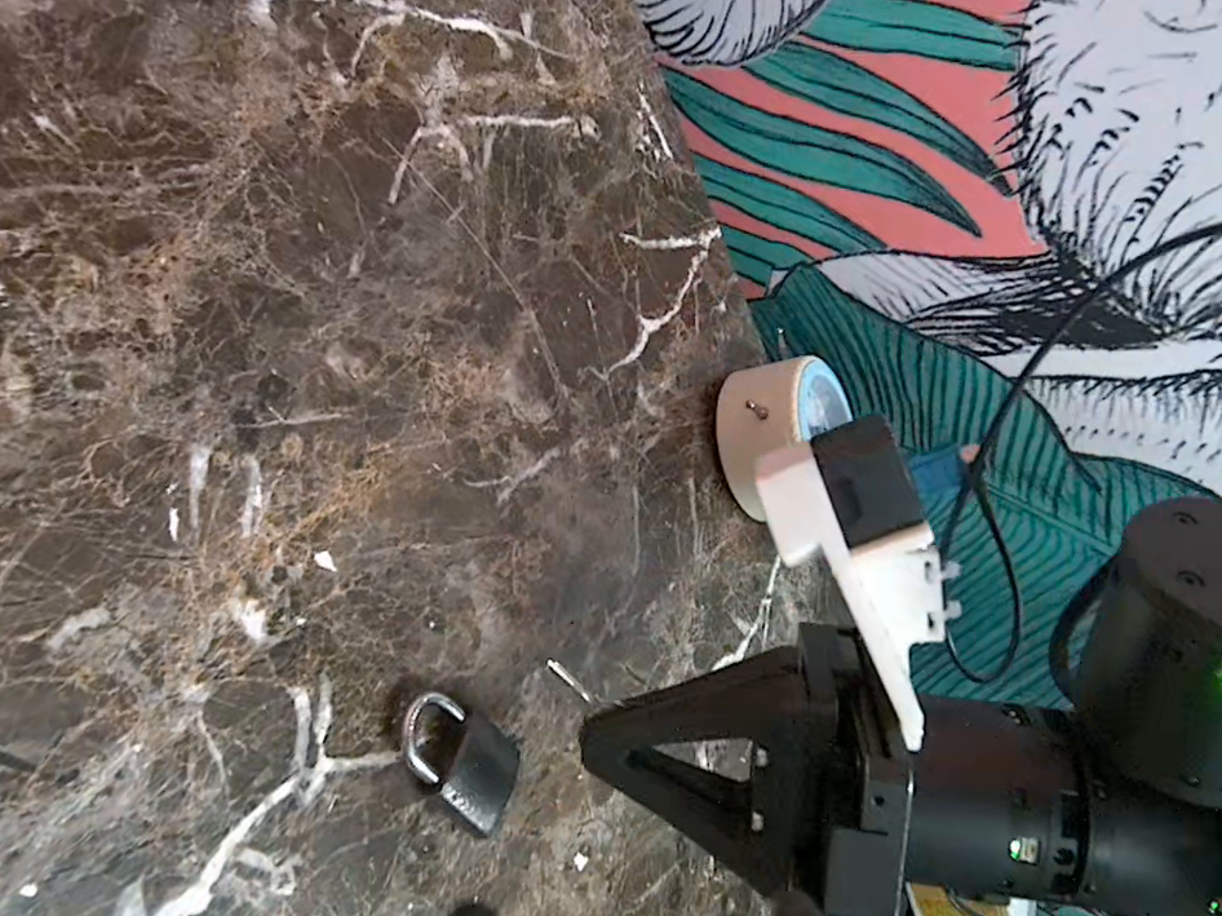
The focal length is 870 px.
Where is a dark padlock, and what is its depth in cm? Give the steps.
Location: (460, 755)
Edges: (408, 705), (509, 799)
Size in pixels = √((509 − 408)² + (799 − 705)²) = 138 px
Physical size ≈ 4.9 cm
Depth = focal length × physical size ÷ size in pixels = 870 × 4.9 ÷ 138 = 30.9 cm
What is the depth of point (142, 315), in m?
0.254
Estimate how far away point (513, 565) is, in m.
0.352
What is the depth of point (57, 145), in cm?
24.4
